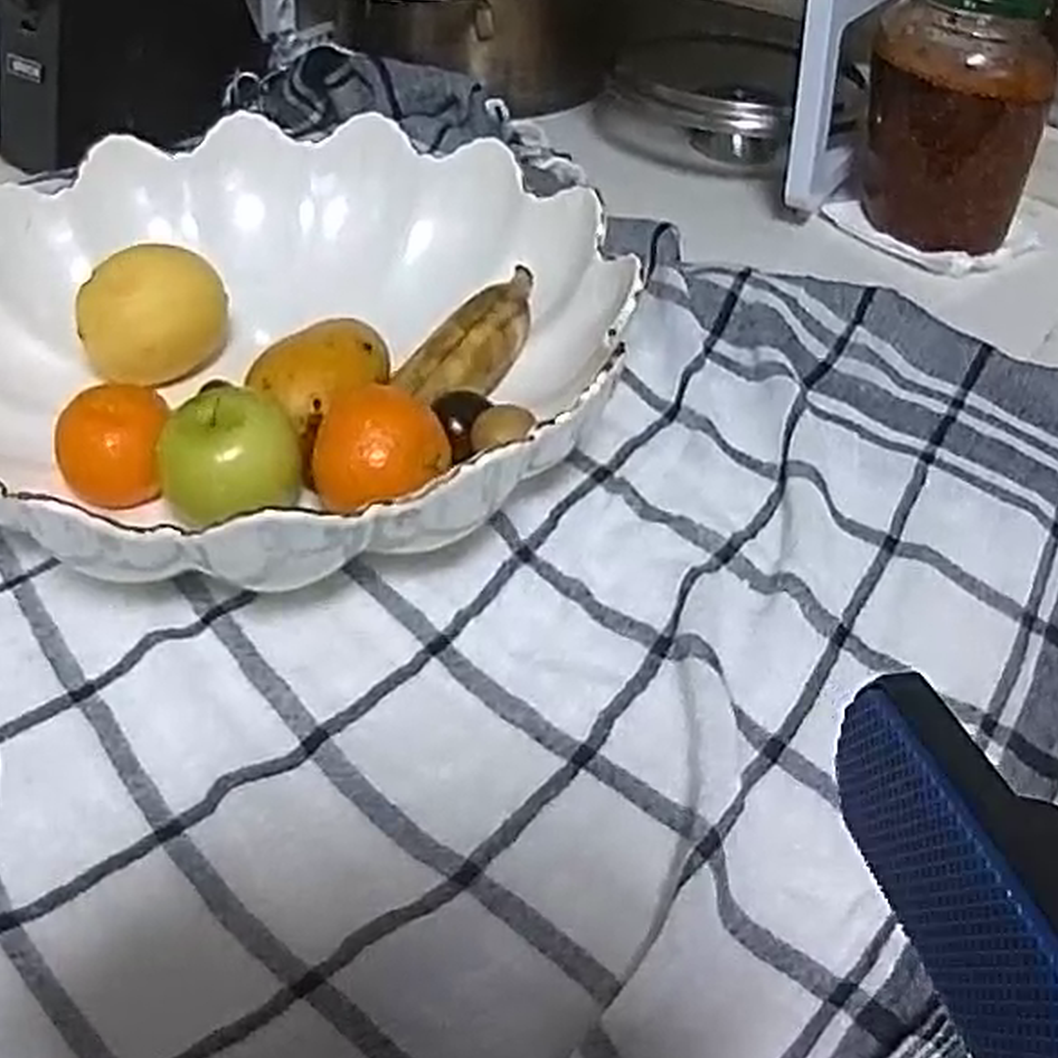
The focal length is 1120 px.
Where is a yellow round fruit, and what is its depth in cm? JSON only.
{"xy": [152, 310], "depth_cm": 42.1}
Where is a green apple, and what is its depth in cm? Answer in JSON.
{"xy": [230, 451], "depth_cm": 35.2}
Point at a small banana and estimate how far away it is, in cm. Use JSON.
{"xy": [469, 333], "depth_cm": 42.0}
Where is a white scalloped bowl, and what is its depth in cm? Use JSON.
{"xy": [290, 192], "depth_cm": 51.8}
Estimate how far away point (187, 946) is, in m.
0.255
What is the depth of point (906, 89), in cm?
51.9
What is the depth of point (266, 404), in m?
0.364
